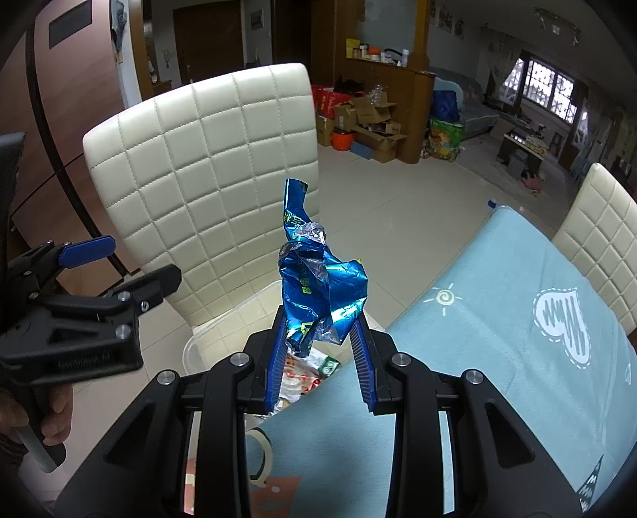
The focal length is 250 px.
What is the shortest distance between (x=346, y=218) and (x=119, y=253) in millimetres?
1408

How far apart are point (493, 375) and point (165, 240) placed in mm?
508

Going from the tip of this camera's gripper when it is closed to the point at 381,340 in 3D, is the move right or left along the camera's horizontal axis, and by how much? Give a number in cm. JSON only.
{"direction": "right", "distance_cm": 2.3}

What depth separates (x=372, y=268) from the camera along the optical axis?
126.4cm

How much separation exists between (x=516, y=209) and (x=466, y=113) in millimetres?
1722

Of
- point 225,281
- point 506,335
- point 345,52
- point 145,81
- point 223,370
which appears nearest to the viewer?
point 223,370

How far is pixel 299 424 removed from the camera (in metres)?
0.177

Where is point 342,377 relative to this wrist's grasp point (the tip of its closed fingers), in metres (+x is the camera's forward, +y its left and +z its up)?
(0.081, -0.023, -0.078)

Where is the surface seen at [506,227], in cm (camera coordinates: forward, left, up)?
(34.5, -34.0, 5.1)

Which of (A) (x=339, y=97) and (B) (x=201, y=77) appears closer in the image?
(A) (x=339, y=97)

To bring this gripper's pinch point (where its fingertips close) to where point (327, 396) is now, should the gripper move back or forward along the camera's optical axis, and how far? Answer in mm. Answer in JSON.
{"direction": "forward", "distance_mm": 67}

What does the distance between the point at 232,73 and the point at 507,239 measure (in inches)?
20.90

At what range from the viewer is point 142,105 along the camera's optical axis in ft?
0.795

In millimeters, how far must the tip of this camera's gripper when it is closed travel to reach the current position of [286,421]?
125

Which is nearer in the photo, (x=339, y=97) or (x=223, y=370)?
(x=223, y=370)

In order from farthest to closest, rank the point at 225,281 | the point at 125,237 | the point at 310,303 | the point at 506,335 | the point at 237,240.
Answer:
the point at 225,281 → the point at 237,240 → the point at 125,237 → the point at 506,335 → the point at 310,303

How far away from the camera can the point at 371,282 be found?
120.6cm

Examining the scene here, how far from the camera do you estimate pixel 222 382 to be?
0.064m

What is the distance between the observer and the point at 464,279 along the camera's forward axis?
0.908 ft

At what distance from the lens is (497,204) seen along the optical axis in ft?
5.557

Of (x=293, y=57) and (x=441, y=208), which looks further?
(x=293, y=57)

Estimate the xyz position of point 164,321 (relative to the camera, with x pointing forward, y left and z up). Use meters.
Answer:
(1.024, 0.768, -0.329)

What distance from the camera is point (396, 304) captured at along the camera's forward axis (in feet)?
3.679

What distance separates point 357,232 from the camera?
1.432 metres

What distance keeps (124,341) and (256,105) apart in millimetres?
377

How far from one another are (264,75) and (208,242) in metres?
0.312

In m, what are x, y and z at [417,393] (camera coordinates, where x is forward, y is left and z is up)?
(0.059, -0.029, -0.040)
